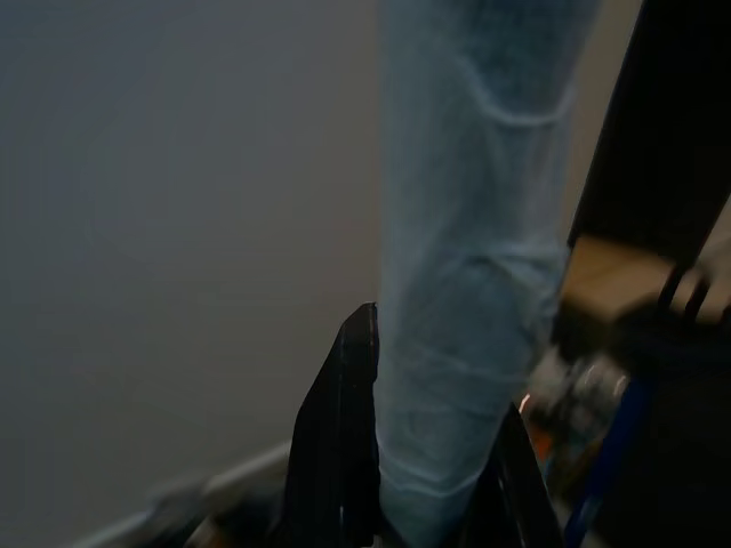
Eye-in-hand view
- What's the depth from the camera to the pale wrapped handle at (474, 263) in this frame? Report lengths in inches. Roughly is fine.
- Approximately 2 in
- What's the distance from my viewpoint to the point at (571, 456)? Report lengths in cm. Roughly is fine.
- Approximately 85 cm
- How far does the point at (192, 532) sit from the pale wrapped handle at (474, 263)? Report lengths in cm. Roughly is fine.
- Approximately 82 cm
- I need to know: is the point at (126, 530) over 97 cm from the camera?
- No
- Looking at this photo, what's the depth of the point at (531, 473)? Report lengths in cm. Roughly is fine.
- Approximately 7 cm
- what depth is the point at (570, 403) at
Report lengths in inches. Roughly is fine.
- Approximately 36 in
